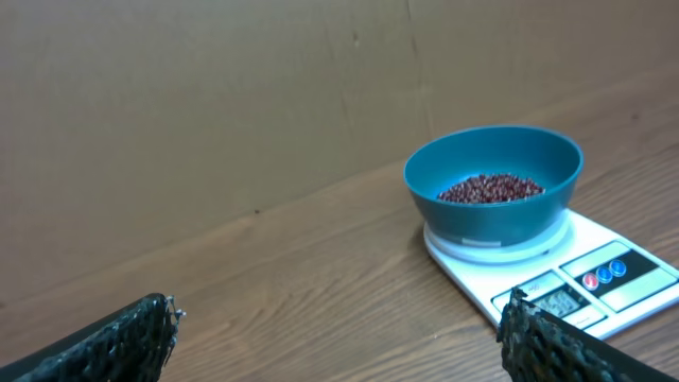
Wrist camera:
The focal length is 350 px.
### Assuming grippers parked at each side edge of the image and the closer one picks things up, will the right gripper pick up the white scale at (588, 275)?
Yes

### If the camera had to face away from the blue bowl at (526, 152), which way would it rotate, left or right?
Left

